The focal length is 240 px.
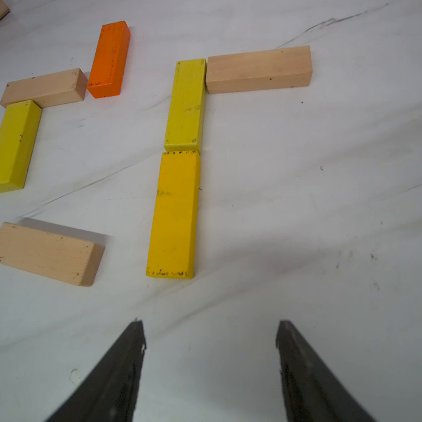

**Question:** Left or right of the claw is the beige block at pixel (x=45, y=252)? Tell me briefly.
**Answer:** Should be left.

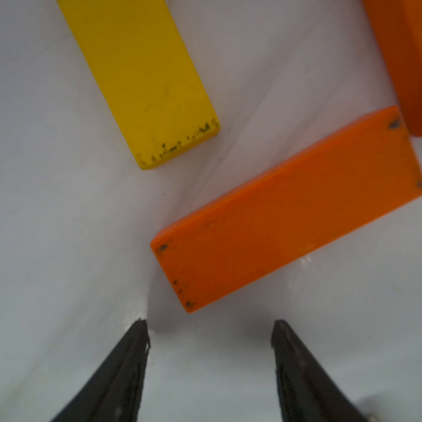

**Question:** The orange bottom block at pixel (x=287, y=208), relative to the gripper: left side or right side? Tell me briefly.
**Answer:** Right, as far as I can tell.

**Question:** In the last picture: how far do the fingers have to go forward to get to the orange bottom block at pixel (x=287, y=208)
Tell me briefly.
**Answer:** Around 1.0 centimetres to go.

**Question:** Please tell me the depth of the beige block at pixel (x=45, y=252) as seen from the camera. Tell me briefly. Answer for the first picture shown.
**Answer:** The camera is 17.5 centimetres from the beige block at pixel (x=45, y=252).

